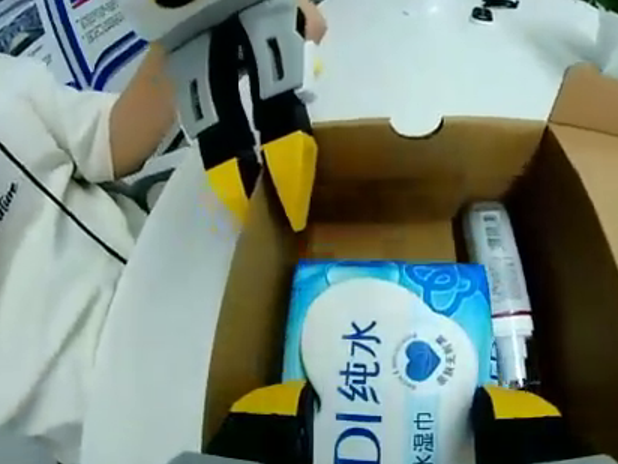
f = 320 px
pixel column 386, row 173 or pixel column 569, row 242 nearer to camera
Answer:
Looking at pixel column 386, row 173 and pixel column 569, row 242, what sits nearer the lens is pixel column 569, row 242.
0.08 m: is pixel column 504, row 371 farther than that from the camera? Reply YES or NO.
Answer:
YES
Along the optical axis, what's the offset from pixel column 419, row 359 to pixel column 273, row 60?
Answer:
Measured from the camera, pixel column 273, row 60 sits behind pixel column 419, row 359 by 0.034 m.
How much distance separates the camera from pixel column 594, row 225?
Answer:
Along the camera's viewing axis, pixel column 594, row 225 is 0.095 m out.
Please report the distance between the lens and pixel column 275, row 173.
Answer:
Seen from the camera, pixel column 275, row 173 lies at a depth of 0.150 m.
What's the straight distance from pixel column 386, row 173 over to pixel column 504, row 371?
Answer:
distance from pixel column 386, row 173 to pixel column 504, row 371 is roughly 0.132 m
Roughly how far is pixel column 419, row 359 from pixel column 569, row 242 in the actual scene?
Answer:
The segment joining pixel column 419, row 359 and pixel column 569, row 242 has a length of 0.096 m.
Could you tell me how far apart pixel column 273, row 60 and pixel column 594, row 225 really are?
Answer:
The direct distance between pixel column 273, row 60 and pixel column 594, row 225 works out to 0.170 m.
